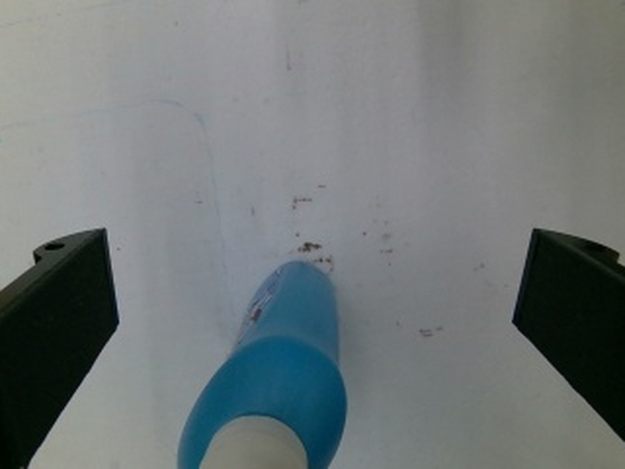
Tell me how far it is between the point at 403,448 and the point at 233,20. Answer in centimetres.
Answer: Roughly 33.0 centimetres.
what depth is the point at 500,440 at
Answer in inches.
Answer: 12.5 inches from the camera.
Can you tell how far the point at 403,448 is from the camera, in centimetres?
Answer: I'd say 31.7 centimetres.
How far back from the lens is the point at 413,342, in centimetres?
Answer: Its depth is about 31.0 centimetres.
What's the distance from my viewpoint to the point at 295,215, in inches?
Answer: About 11.9 inches from the camera.
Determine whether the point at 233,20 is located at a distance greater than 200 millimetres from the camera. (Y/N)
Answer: Y
